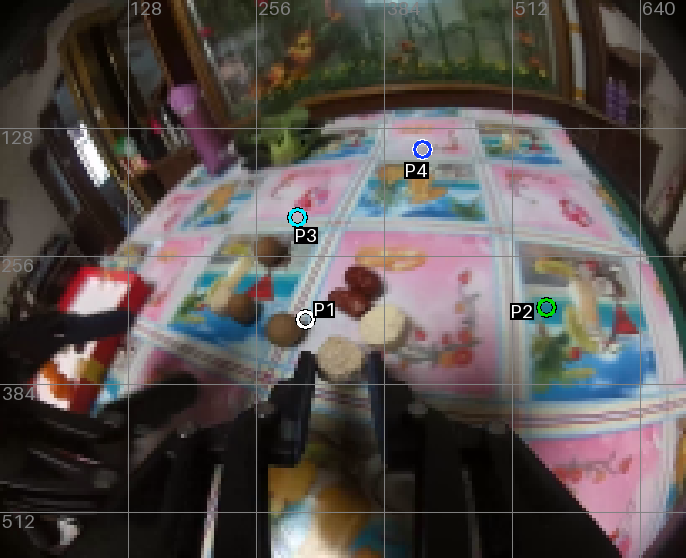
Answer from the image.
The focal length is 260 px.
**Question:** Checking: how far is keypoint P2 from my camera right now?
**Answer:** 5.1 in

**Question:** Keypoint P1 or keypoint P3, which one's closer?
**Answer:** Keypoint P1

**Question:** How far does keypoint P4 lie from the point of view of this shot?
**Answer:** 12.0 in

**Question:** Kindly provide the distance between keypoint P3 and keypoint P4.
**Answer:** 7.8 in

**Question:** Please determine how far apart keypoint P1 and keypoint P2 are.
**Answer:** 6.3 in

